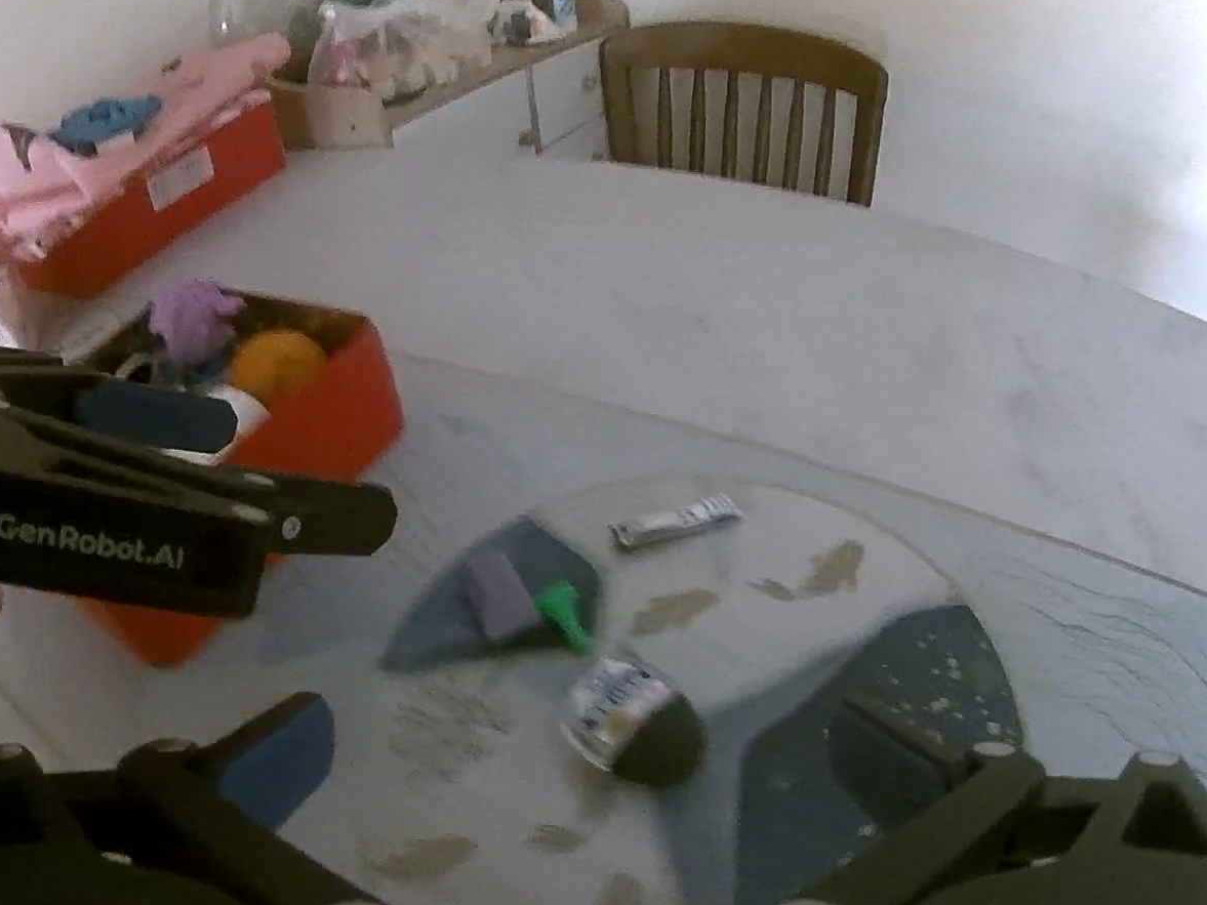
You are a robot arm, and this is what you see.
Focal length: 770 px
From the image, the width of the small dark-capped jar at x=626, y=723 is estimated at 5 centimeters.
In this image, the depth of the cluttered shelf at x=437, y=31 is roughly 77 centimeters.
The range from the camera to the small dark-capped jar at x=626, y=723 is 25 centimeters.
